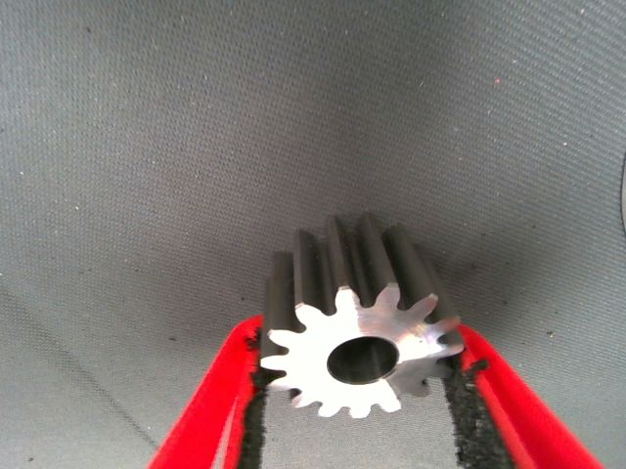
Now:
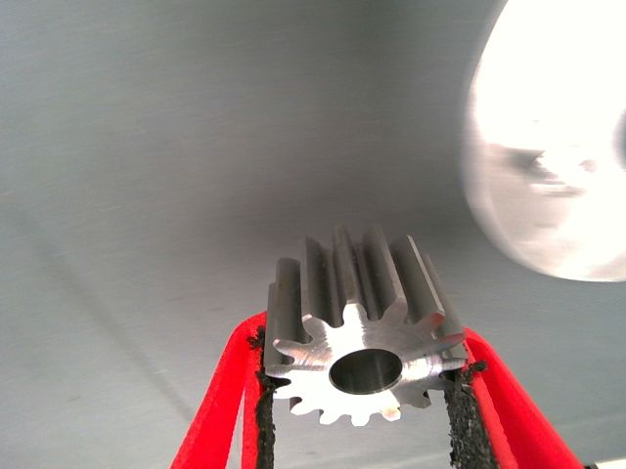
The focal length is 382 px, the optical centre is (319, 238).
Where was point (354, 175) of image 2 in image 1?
[451, 179]
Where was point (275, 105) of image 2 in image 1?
[347, 62]
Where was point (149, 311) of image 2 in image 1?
[134, 361]
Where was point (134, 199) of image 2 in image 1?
[112, 208]
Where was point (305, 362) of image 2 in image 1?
moved
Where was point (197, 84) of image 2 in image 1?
[220, 20]
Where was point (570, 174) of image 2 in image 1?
out of view
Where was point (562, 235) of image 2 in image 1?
out of view
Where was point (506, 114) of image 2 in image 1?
out of view
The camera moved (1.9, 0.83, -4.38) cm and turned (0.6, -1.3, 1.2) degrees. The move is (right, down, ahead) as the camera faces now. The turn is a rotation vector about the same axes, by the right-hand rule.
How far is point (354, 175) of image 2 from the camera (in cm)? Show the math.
Match in image 1: (451, 179)
Lens distortion: small
Corrected for the turn = (451, 179) rotated by (-0.6, 1.3, -1.2) degrees = (459, 180)
Shift in x = 459 − 354 = 105 px
Pixels from centre = 459 − 319 = 140 px
Depth = (focal length × move right − pixels from centre × move ahead) / shift = (382 × 1.9 − 140 × (-4.38)) / 105 = (725.8 − (-613.2)) / 105 = 1339 / 105 = 12.8 cm
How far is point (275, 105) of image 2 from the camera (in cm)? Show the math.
Match in image 1: (347, 62)
Lens distortion: small
Corrected for the turn = (347, 62) rotated by (-0.6, 1.3, -1.2) degrees = (352, 66)
Shift in x = 352 − 275 = 77 px
Pixels from centre = 352 − 319 = 33 px
Depth = (focal length × move right − pixels from centre × move ahead) / shift = (382 × 1.9 − 33 × (-4.38)) / 77 = (725.8 − (-144.54)) / 77 = 870.34 / 77 = 11.3 cm
